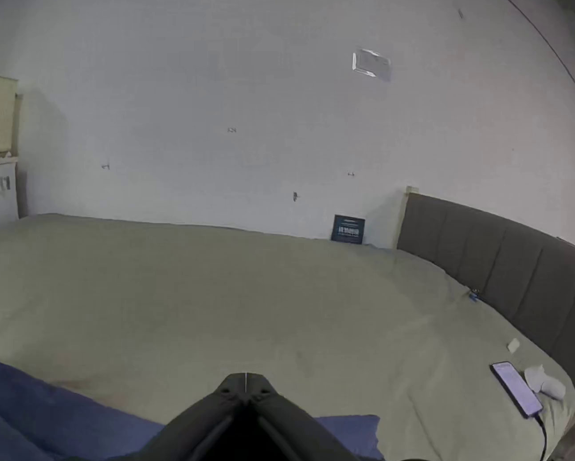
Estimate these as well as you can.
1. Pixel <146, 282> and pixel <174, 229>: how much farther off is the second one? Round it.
49 cm.
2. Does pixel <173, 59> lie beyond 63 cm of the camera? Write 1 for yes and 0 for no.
1
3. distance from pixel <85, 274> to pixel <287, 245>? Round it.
73 cm.
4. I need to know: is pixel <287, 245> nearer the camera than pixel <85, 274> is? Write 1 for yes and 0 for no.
0
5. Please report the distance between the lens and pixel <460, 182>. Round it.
139 cm.
